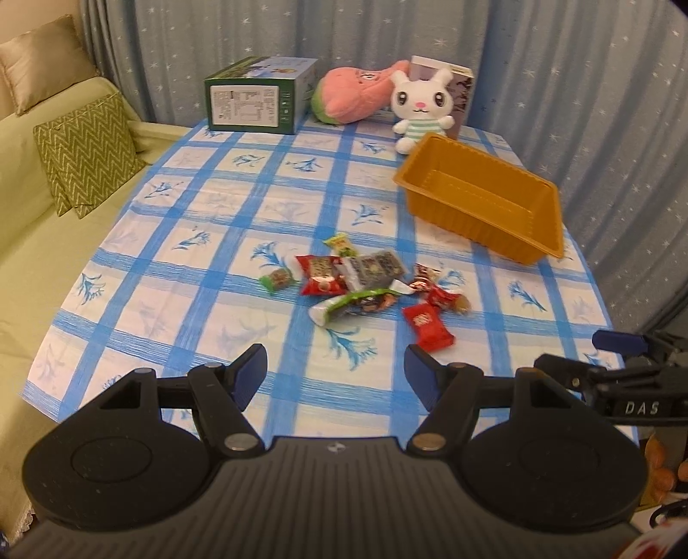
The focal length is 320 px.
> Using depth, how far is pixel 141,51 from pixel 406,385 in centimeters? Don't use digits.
One hundred fifty-one centimetres.
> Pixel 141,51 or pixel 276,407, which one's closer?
Pixel 276,407.
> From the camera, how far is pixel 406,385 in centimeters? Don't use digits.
Thirty-one centimetres.
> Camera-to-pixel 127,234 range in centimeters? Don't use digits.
Forty-one centimetres.
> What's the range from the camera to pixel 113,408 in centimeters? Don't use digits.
Seven centimetres.
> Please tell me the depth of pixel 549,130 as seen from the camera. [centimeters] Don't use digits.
Seventy centimetres.
